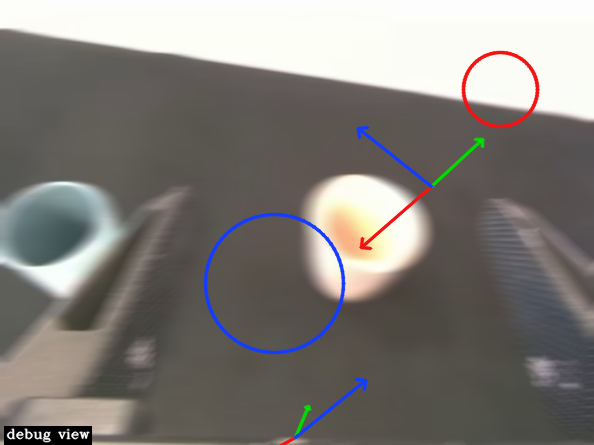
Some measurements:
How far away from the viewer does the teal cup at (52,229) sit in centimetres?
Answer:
about 31.9 centimeters
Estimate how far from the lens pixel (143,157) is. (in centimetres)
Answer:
about 44.1 centimeters
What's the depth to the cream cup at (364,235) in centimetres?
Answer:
about 36.9 centimeters
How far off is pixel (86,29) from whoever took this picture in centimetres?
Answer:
about 52.0 centimeters
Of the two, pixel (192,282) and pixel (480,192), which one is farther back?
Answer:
pixel (480,192)
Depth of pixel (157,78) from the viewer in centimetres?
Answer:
about 49.9 centimeters
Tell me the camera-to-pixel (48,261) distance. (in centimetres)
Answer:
about 31.6 centimeters
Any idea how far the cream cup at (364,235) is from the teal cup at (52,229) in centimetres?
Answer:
about 25.9 centimeters
